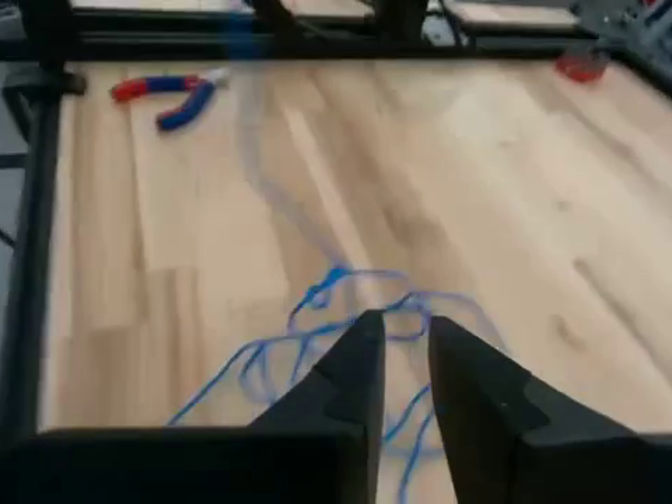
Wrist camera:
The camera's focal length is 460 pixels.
does pixel (3, 172) sit further than 80 inches away from the lens Answer: no
Is pixel (443, 468) nearer the camera than pixel (195, 258) is? Answer: yes
Which has more distance from the camera: pixel (123, 137) or pixel (186, 412)? Answer: pixel (123, 137)
Say whether pixel (644, 392) sits closer to the lens than pixel (221, 140) does. Answer: yes
Please compute the straight-line distance between pixel (195, 258) and pixel (644, 392). Answer: 12.1 inches
